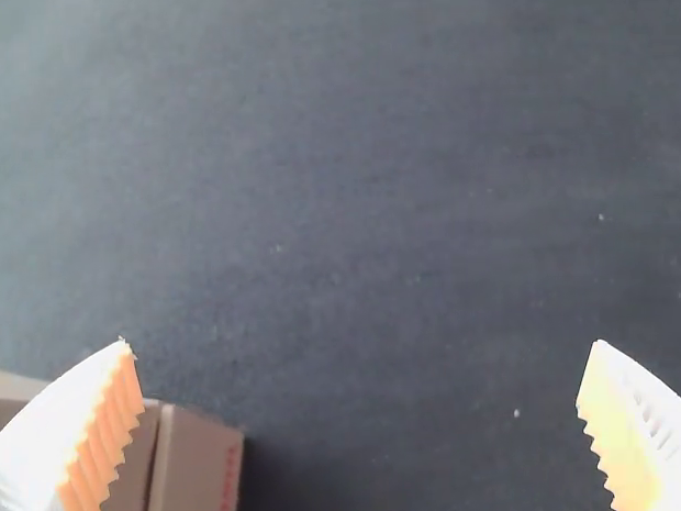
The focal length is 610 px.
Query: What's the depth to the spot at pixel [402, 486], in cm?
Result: 29.6 cm
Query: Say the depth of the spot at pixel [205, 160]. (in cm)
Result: 42.1 cm
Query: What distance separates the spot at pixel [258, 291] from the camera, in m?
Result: 0.365 m
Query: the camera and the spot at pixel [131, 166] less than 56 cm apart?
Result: yep
